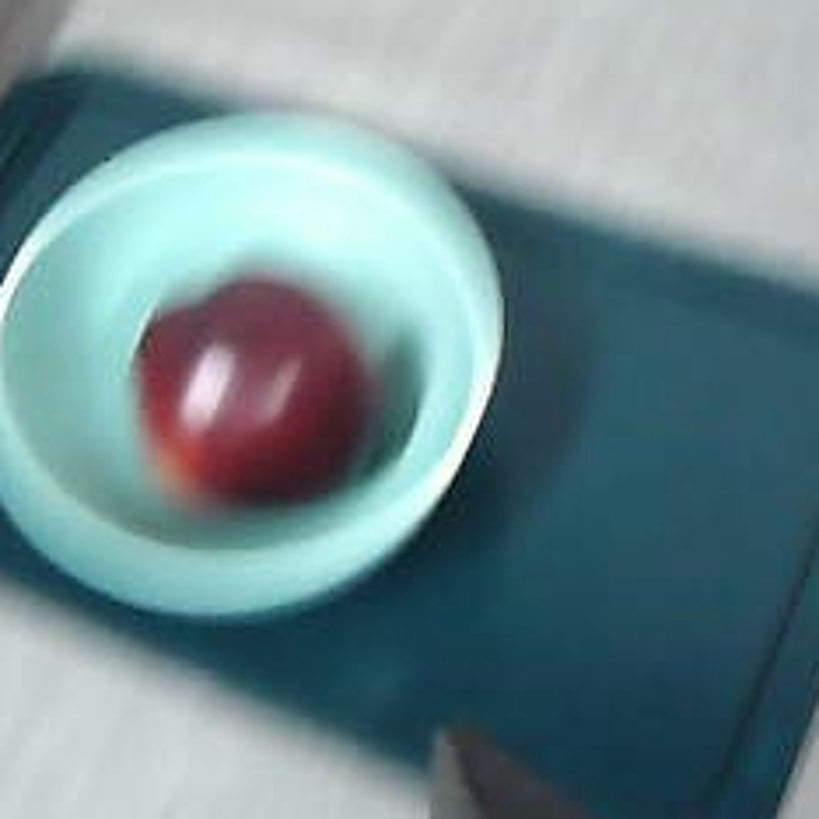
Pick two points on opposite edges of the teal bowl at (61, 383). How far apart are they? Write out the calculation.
Real size ≈ 11.9 cm
Edge pixels: (16, 252), (454, 471)
Apparent size = √((454 - 16)² + (471 - 252)²) = 490 px
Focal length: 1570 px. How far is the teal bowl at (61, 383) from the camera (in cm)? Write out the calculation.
Depth = focal length × real size / apparent size = 1570 × 11.9 / 490 = 38.1 cm
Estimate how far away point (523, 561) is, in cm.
38.9
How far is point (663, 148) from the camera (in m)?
0.434
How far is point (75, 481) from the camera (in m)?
0.378
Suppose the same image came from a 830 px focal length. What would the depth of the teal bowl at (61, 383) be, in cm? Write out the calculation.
Depth = focal length × real size / apparent size = 830 × 11.9 / 490 = 20.2 cm
